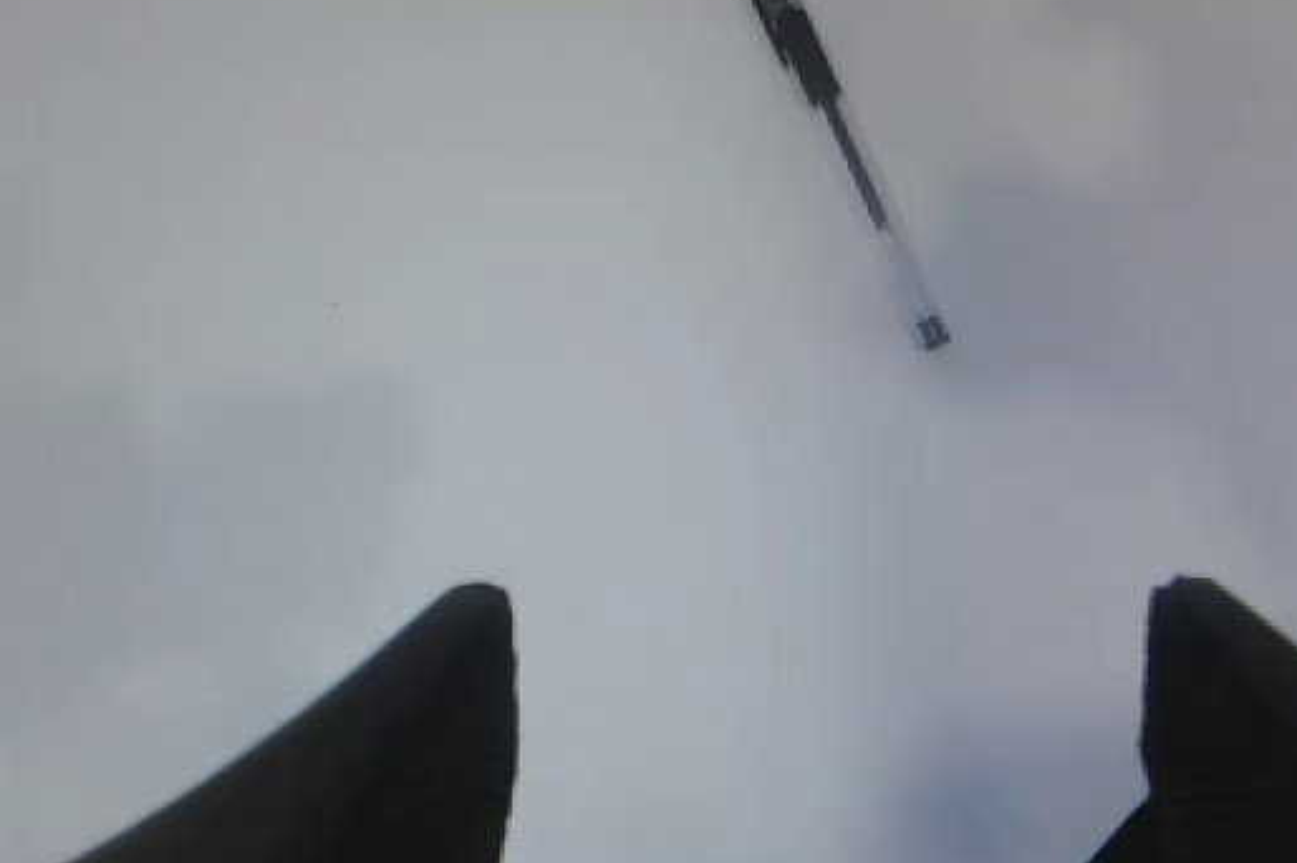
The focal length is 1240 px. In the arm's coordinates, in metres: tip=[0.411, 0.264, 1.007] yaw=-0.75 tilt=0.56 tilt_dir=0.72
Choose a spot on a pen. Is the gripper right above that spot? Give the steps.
Pen: at (783, 11)
Where the gripper would land: (767, 611)
Offset right in the image ~ 0.003 m
Offset up in the image ~ 0.180 m
Image right, in the arm's axes = (cos(yaw), sin(yaw)) = (cos(-0.75), sin(-0.75)) = (0.732, -0.682)
Image up, in the arm's axes = (-sin(yaw), cos(yaw)) = (0.682, 0.732)
Move = offset right * image right + offset up * image up = 0.003 * (0.732, -0.682) + 0.180 * (0.682, 0.732) = (0.125, 0.130) m
New position = tip + move = (0.411, 0.264) + (0.125, 0.130) = (0.536, 0.394) m
Length of the move = sqrt(0.125**2 + 0.130**2) = 0.180 m
Lined up (within 0.02 m)? 0.180 >= 0.02, so no
